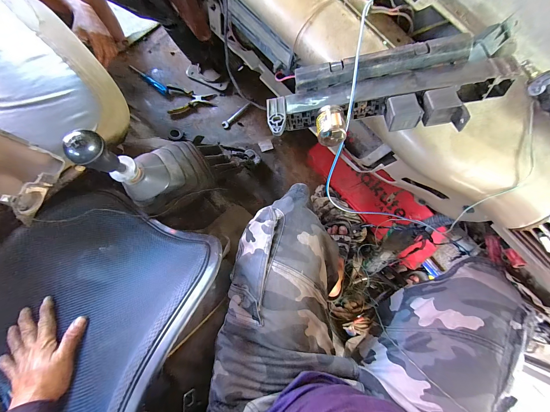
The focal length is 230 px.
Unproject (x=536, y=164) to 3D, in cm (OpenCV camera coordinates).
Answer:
(31.8, -5.0, 28.6)

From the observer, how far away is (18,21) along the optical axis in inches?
18.38

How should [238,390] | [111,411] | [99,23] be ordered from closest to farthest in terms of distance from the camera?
[111,411]
[238,390]
[99,23]

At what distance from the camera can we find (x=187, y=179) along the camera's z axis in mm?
497

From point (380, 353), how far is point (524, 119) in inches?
16.84

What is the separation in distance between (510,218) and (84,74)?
75.3cm

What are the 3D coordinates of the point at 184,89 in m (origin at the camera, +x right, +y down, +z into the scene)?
(-0.342, -0.439, 0.887)

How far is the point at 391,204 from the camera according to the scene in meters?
0.761

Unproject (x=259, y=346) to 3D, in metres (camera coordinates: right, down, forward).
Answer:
(-0.023, 0.215, 0.360)

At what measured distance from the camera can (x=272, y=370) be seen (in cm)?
35.2

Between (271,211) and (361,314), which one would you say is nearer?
(271,211)

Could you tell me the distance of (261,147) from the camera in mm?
853

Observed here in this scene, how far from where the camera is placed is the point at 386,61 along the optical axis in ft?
0.862

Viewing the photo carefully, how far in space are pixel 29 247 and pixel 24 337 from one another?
0.154 metres

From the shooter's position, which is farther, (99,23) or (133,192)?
(99,23)

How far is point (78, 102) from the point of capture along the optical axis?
45.2cm

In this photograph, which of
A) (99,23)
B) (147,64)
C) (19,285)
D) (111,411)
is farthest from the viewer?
(147,64)

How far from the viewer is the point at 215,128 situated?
2.909ft

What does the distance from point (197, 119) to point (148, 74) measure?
25.7 centimetres

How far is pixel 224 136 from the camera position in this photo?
879 millimetres

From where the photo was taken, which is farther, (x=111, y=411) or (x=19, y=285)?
(x=19, y=285)

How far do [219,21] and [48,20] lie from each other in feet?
1.164

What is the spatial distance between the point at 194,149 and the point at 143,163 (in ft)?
0.400
